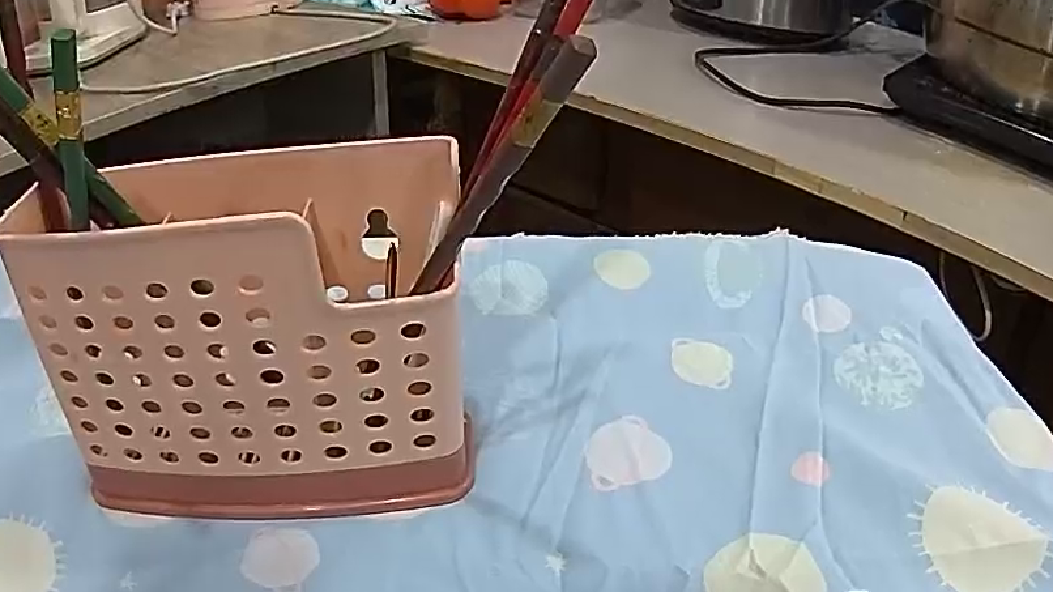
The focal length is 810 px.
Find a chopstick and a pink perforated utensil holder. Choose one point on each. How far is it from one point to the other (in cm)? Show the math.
Chopstick: pixel (567, 64), depth ≈ 28.7 cm
Pink perforated utensil holder: pixel (212, 383), depth ≈ 31.0 cm
Difference in the image plane ≈ 18.4 cm
Depth difference = 31.0 - 28.7 = 2.3 cm
Distance = √(difference in the image plane² + depth difference²) = √(18.4² + 2.3²) = 18.5 cm
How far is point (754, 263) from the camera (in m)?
0.482
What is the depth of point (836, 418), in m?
0.380
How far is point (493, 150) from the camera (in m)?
0.303
